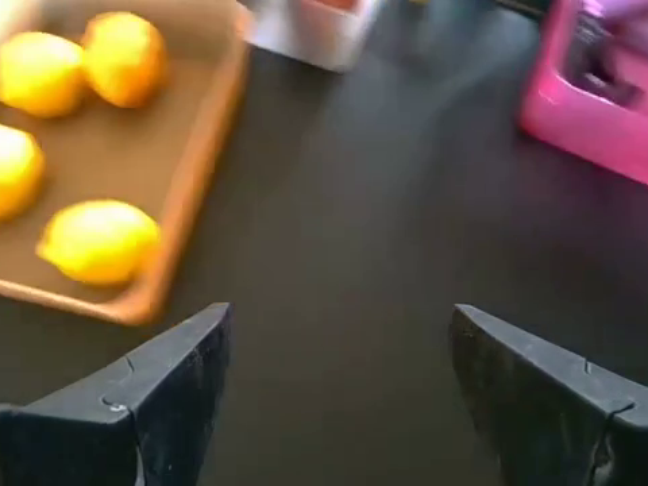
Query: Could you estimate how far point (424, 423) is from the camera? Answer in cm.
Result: approx. 29.7 cm
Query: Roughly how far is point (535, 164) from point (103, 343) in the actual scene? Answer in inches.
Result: approx. 15.1 in
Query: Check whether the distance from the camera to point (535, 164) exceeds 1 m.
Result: no
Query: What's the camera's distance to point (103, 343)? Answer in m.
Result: approx. 0.287 m
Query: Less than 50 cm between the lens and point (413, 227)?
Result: yes
